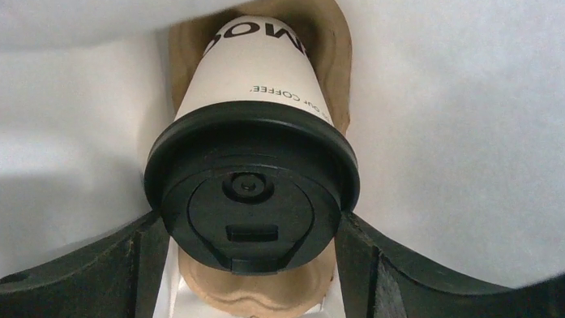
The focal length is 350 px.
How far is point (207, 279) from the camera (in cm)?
20.6
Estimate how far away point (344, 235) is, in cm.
12.7
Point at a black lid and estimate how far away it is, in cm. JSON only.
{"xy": [252, 176], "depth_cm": 11.8}
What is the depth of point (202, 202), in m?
0.127
